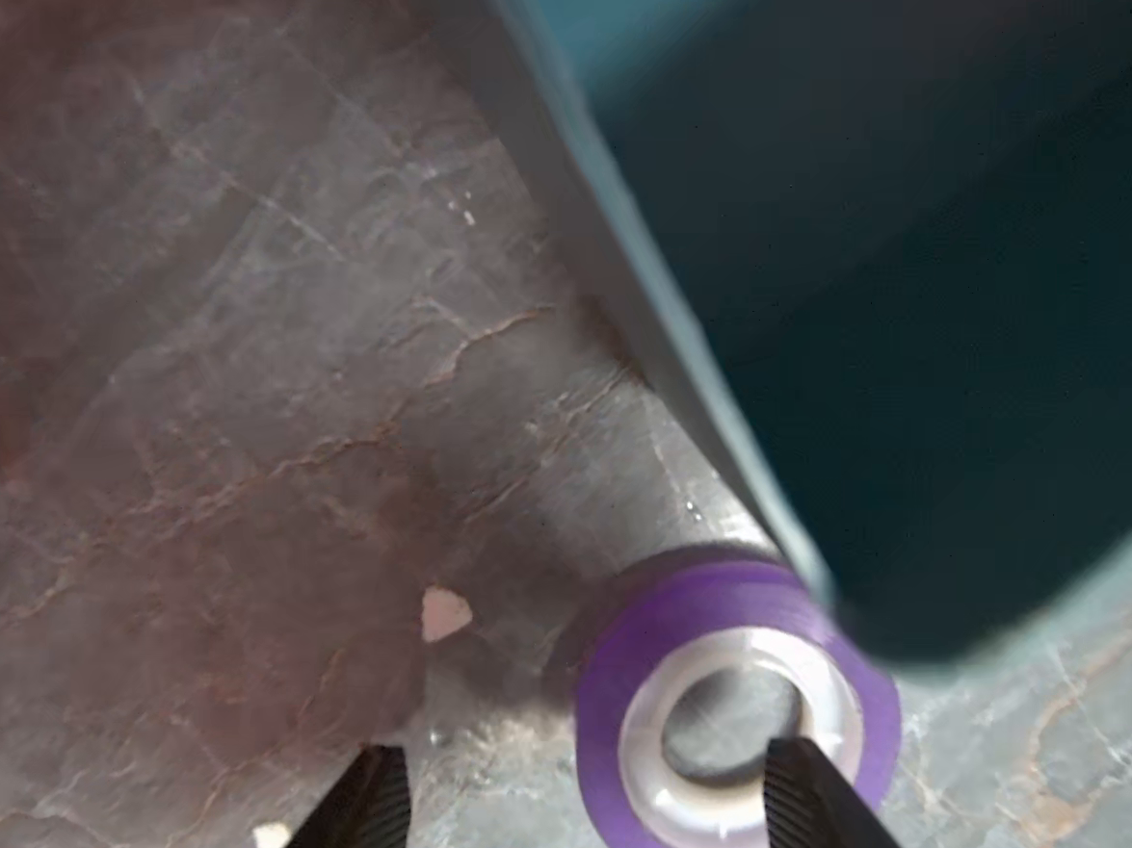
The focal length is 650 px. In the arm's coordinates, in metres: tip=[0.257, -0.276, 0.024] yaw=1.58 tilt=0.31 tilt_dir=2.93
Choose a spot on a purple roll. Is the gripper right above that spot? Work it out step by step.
Purple roll: pixel (615, 732)
Spot straight below the gripper: (583, 734)
Offset right in the picture ≈ 0.005 m
Offset up in the picture ≈ 0.000 m
Picture right, in the arm's axes = (cos(yaw), sin(yaw)) = (cos(1.58), sin(1.58)) = (-0.009, 1.000)
Picture up, in the arm's axes = (-sin(yaw), cos(yaw)) = (-1.000, -0.009)
Move = offset right × picture right + offset up × picture up = 0.005 × (-0.009, 1.000) + 0.000 × (-1.000, -0.009) = (0.000, 0.005) m
Goal = tip + move = (0.257, -0.276) + (0.000, 0.005) = (0.257, -0.271) m
Distance to move = √(0.000² + 0.005²) = 0.005 m
Lined up (within 0.02 m)? 0.005 < 0.02, so yes
